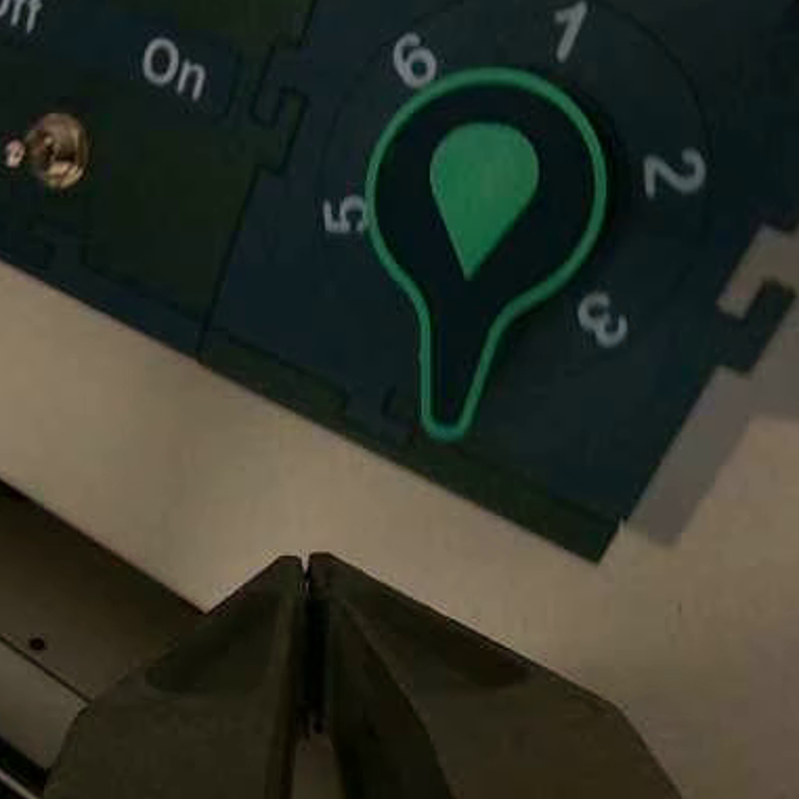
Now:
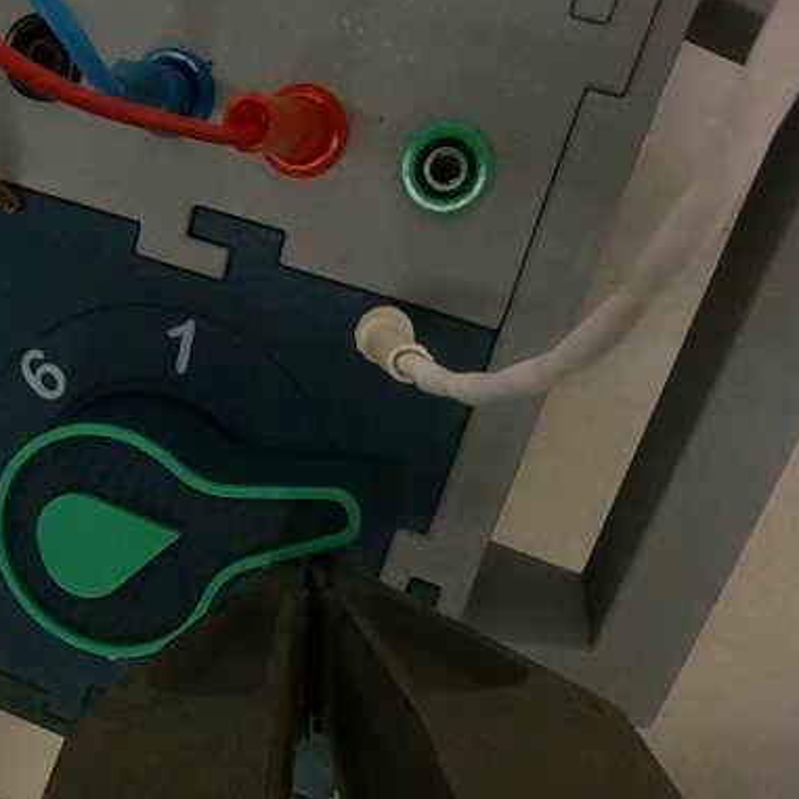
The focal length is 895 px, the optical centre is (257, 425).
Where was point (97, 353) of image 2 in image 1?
[476, 38]
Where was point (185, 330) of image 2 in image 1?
[575, 14]
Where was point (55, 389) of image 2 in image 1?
[423, 76]
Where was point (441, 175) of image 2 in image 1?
out of view
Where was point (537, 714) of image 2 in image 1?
on the gripper
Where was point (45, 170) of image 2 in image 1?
out of view
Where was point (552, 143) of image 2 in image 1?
out of view
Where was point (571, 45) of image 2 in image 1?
out of view
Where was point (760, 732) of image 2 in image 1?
out of view
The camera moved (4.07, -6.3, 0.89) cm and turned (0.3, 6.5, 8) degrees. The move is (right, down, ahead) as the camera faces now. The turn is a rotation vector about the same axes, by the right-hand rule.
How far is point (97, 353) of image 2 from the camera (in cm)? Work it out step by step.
Match in image 1: (476, 38)
Lens distortion: small
With the camera's turn undone = (476, 38) rotated by (-0.3, -6.5, -8) degrees = (317, 31)
Parallax in y = 31 - 353 = -322 px
Pixels from centre = 31 - 425 = -394 px
Depth = (focal length · move down - pixels from centre · move ahead) / parallax = (895 · (-6.3) - (-394) · 0.89) / (-322) = (-5638.5 - (-350.66)) / (-322) = -5287.84 / (-322) = 16.4 cm
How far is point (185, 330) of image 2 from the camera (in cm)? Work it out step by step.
Match in image 1: (575, 14)
Lens distortion: small
With the camera's turn undone = (575, 14) rotated by (-0.3, -6.5, -8) degrees = (407, 0)
Parallax in y = 0 - 330 = -330 px
Pixels from centre = 0 - 425 = -425 px
Depth = (focal length · move down - pixels from centre · move ahead) / parallax = (895 · (-6.3) - (-425) · 0.89) / (-330) = (-5638.5 - (-378.25)) / (-330) = -5260.25 / (-330) = 15.9 cm
